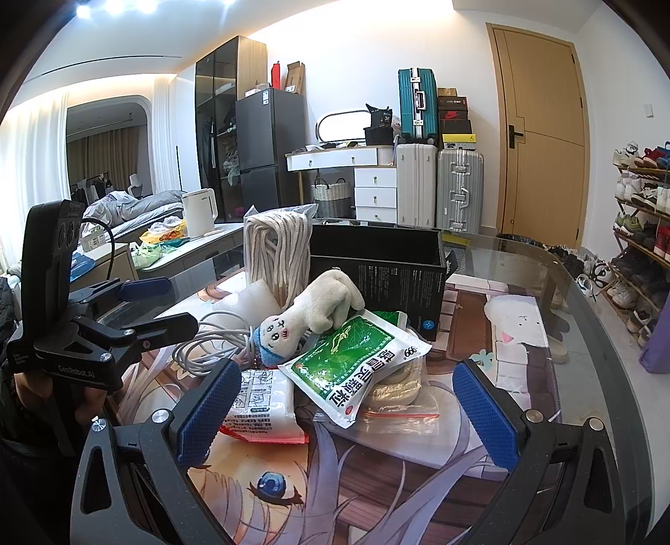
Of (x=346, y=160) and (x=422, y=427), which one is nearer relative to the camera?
(x=422, y=427)

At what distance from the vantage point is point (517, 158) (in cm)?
166.3

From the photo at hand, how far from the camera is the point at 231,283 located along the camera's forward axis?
14.08 inches

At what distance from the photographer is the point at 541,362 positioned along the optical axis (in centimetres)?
18.3

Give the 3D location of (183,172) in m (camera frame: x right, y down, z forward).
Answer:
(-2.148, -1.552, 2.591)

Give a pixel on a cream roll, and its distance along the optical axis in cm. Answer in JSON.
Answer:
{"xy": [393, 390], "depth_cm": 16.1}

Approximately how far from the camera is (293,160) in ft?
6.678

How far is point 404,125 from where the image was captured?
1.602 m

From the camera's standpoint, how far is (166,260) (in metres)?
0.799

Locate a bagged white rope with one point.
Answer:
(278, 250)

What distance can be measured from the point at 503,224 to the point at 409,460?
8.026ft

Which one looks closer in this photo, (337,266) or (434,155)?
(337,266)

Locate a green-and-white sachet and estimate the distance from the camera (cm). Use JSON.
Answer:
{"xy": [355, 368], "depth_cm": 15.6}

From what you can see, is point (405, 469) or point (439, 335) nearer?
point (405, 469)

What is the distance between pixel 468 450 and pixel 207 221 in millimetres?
1286

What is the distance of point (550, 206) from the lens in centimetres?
170.5

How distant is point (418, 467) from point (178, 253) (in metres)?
1.061

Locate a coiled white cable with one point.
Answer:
(209,343)

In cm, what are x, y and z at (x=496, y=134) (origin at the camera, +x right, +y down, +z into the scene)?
(129.7, -135.6, 164.9)

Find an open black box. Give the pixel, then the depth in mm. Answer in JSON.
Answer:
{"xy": [390, 272], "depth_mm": 210}

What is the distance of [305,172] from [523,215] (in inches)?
82.48

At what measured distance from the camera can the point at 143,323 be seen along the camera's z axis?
0.120 meters

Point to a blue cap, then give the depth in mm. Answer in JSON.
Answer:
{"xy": [267, 356], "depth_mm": 182}
